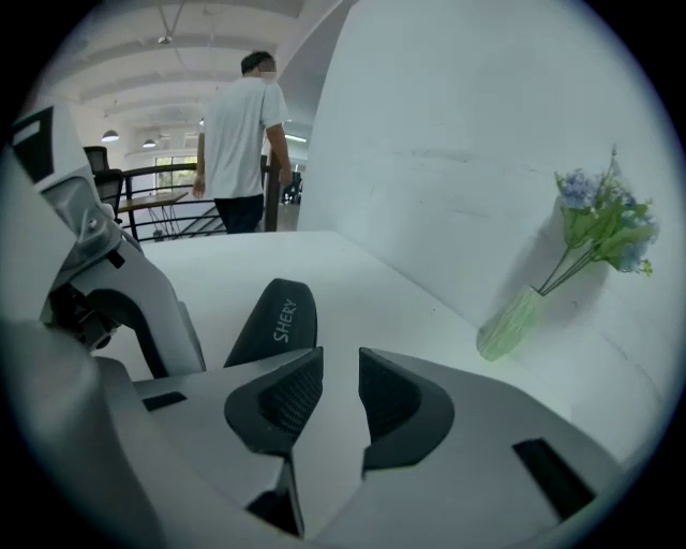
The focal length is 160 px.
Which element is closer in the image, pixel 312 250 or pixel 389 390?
pixel 389 390

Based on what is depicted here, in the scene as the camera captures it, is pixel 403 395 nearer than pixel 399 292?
Yes

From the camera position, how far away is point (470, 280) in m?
0.254

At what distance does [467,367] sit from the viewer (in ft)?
0.566

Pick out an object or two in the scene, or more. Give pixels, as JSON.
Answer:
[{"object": "vase", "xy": [513, 323]}, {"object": "case", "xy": [276, 321]}]

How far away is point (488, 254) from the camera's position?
8.84 inches

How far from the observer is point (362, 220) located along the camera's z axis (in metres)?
0.476

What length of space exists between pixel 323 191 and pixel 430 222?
49.3 cm

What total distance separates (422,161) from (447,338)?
0.358 m

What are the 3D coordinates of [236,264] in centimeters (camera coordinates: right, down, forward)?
(-20.9, -1.2, 28.9)

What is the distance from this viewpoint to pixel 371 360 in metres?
0.092

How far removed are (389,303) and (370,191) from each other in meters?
0.331

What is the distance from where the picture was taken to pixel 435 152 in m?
0.269

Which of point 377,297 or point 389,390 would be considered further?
point 377,297

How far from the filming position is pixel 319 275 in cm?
31.4

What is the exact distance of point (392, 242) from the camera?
1.300 feet

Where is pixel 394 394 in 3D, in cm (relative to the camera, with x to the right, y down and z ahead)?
(2.8, 6.4, 6.9)

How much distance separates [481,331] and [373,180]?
1.465 feet
